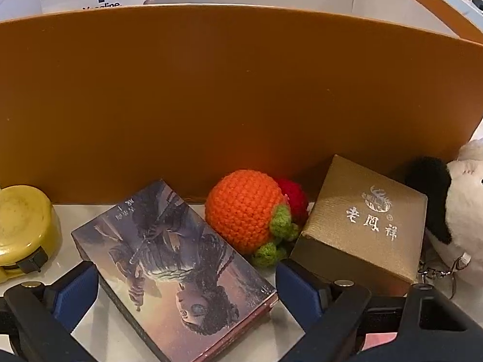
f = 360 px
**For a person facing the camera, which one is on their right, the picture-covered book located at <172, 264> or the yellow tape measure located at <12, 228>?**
the yellow tape measure

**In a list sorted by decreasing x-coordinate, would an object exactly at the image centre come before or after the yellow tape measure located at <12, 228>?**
before

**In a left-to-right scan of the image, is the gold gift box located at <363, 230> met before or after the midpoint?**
after

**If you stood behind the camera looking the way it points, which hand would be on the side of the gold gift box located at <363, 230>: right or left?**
right

